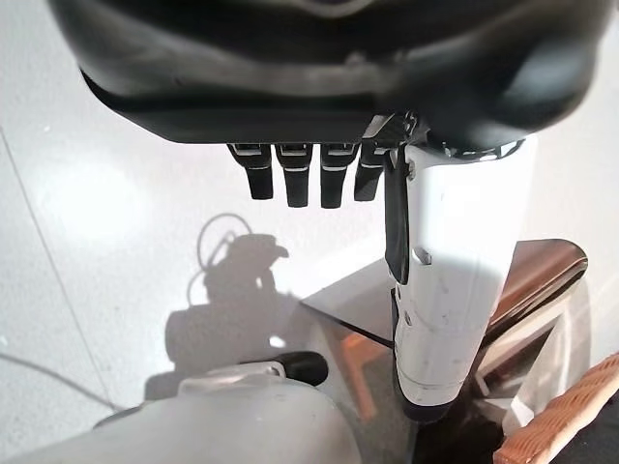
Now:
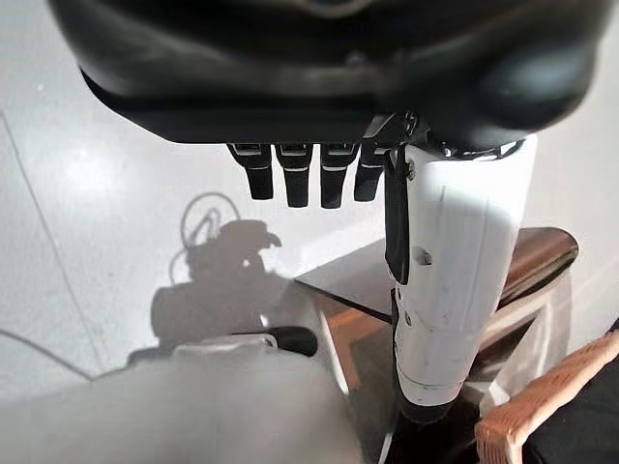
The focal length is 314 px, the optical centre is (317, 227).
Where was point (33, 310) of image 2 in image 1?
[43, 350]
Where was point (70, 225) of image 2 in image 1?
[77, 262]
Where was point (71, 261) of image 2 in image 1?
[78, 298]
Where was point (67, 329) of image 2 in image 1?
[76, 366]
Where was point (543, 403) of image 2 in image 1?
[562, 427]
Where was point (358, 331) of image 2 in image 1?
[368, 353]
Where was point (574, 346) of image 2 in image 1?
[598, 355]
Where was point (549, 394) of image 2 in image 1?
[569, 417]
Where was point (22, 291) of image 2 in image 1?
[32, 331]
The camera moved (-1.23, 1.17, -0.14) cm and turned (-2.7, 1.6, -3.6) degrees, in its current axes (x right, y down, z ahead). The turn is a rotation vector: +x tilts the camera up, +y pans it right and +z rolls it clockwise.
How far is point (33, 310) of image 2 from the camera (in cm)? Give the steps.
Same point in image 1: (43, 350)
Lens distortion: small
With the camera's turn undone = (43, 350) rotated by (2.7, -1.6, 3.6) degrees = (25, 318)
Shift in x = 25 − 33 = -8 px, too small to triangulate
Depth ≈ 49.2 cm
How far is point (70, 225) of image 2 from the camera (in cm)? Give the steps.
Same point in image 1: (77, 262)
Lens distortion: small
With the camera's turn undone = (77, 262) rotated by (2.7, -1.6, 3.6) degrees = (62, 232)
Shift in x = 62 − 70 = -8 px, too small to triangulate
Depth ≈ 52.1 cm
